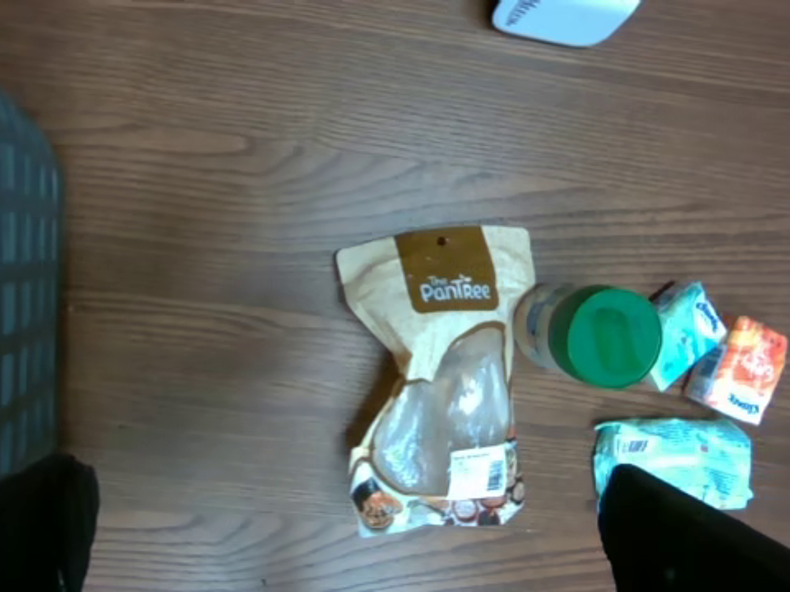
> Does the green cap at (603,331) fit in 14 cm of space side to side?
Yes
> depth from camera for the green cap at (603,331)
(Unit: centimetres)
34.0 cm
